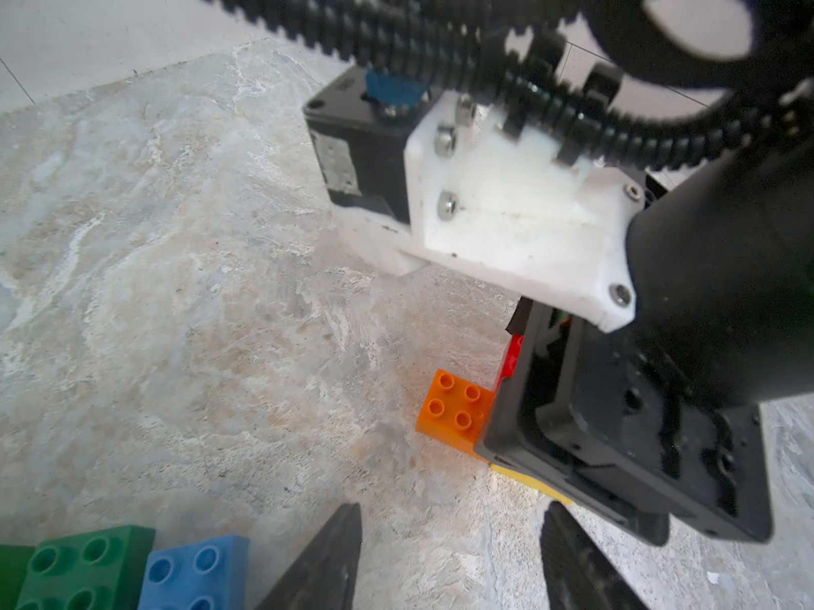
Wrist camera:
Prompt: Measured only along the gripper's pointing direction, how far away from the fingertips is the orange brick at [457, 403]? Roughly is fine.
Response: about 9 cm

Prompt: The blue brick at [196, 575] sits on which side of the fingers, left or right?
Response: left

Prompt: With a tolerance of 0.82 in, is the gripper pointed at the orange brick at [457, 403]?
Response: nope

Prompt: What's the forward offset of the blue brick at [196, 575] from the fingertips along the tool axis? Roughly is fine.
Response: about 2 cm

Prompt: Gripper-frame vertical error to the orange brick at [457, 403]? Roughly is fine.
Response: down 4 cm

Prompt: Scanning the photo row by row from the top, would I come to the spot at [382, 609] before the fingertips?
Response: nope

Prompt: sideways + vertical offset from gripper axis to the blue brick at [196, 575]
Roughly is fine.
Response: left 11 cm, down 6 cm

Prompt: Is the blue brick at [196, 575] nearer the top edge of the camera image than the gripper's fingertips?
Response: nope

